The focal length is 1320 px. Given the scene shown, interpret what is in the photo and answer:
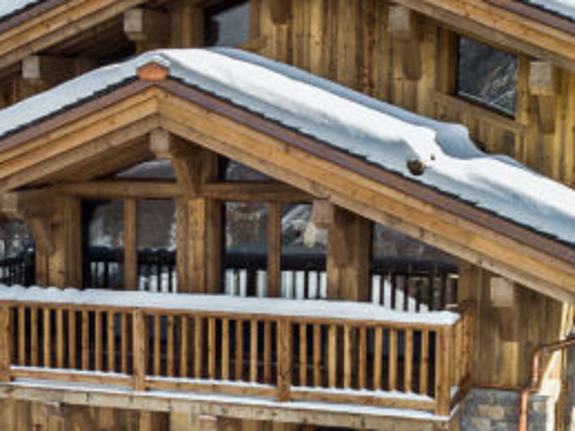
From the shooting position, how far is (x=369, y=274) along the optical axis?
47.4 feet

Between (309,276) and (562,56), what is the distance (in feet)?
11.6

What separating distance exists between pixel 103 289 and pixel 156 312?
47.8 inches

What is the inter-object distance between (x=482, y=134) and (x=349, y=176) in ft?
9.46

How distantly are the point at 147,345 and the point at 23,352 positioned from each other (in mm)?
1372

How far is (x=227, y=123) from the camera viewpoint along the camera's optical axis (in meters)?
13.2

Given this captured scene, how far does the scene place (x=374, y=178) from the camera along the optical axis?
12.8 meters

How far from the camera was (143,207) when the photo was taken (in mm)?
15029

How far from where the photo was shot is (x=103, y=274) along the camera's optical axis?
15.5 meters

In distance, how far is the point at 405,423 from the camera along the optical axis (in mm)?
12798

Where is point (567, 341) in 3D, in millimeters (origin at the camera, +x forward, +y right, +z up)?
(13854, 2873, -1302)

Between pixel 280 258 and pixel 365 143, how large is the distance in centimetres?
215

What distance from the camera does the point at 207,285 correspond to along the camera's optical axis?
48.3ft

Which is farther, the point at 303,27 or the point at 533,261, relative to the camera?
the point at 303,27

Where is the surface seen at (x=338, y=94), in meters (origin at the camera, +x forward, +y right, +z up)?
(14.47, 0.54, 1.30)

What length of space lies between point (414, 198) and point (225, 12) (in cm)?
455

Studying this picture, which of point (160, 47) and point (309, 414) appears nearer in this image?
point (309, 414)

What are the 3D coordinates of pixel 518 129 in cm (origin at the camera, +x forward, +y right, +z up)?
(1507, 255, 94)

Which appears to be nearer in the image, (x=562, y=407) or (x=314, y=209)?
(x=314, y=209)

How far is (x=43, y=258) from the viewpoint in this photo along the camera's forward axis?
1501cm

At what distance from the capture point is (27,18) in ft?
49.8
